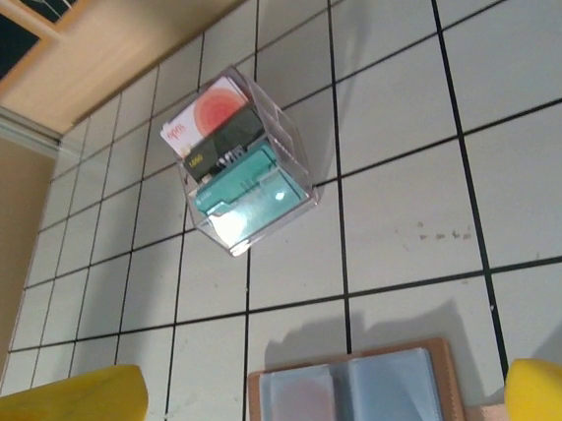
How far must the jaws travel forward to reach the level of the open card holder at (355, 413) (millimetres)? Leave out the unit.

107

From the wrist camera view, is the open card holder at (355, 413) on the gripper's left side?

no

